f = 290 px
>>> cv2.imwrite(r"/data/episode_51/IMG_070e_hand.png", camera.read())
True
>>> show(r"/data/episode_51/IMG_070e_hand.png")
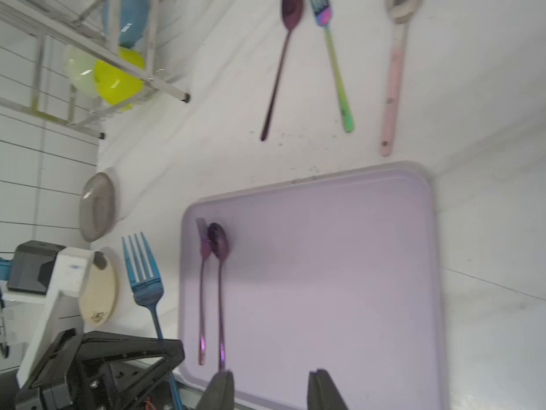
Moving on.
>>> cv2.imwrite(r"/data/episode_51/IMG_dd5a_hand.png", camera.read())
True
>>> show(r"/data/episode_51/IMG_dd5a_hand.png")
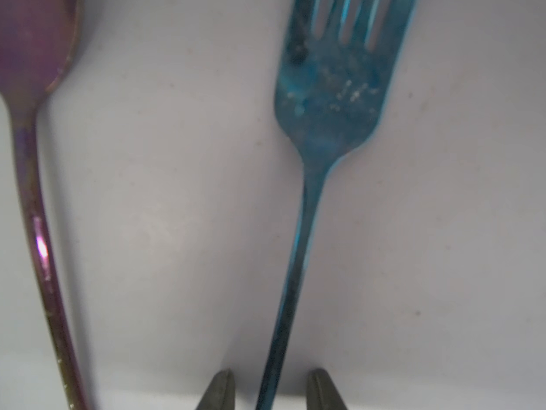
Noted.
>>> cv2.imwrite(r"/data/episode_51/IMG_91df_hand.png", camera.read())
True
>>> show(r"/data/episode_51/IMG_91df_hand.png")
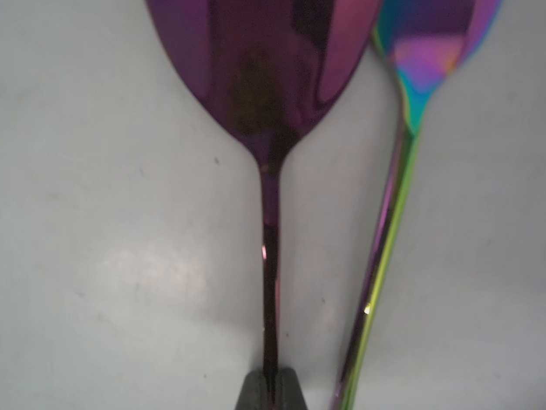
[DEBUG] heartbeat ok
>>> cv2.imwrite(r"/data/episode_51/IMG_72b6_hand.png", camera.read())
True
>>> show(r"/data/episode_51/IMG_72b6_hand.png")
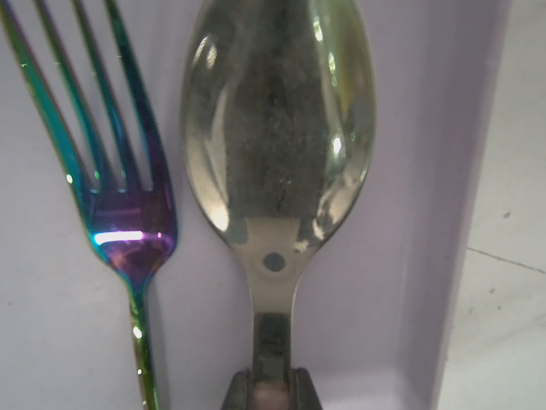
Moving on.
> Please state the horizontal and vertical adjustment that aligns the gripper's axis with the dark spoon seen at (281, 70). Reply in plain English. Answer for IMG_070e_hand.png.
The offset is 0.6 centimetres right and 7.8 centimetres up.
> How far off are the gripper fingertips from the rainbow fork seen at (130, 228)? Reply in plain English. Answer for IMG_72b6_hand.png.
The rainbow fork seen at (130, 228) is 6.4 centimetres away.
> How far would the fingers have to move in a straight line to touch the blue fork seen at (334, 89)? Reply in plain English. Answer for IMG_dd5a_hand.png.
Estimated at 8.4 centimetres.
